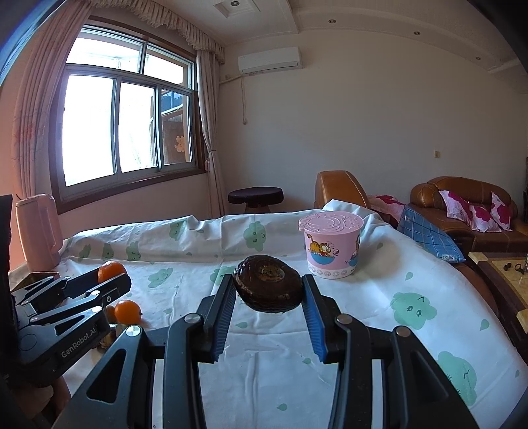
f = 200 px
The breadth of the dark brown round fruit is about 3.8cm.
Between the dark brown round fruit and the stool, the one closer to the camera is the dark brown round fruit.
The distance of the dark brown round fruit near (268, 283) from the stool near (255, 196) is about 197.2cm.
